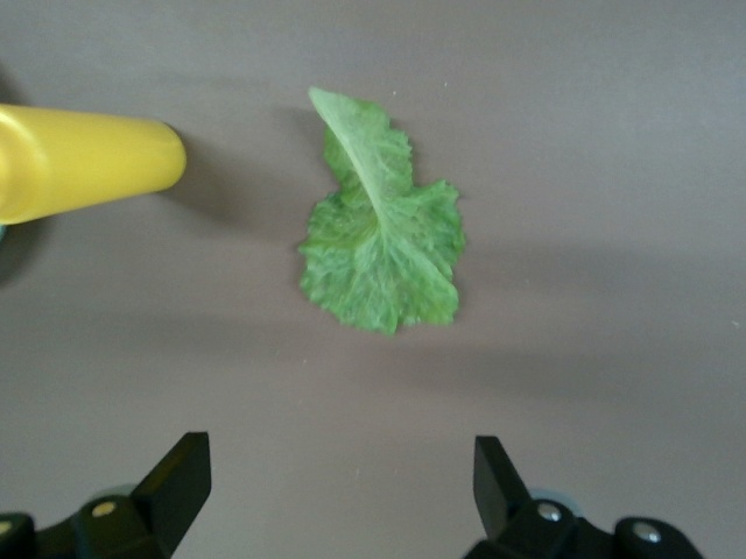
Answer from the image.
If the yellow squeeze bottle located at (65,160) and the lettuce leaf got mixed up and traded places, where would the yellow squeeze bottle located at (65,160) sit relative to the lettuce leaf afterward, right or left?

Right

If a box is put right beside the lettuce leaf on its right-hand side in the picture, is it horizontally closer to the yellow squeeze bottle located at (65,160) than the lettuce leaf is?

No

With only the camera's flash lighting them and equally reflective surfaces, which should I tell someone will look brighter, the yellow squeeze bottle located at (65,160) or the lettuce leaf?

The yellow squeeze bottle

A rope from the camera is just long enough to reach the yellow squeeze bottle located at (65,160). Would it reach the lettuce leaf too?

No

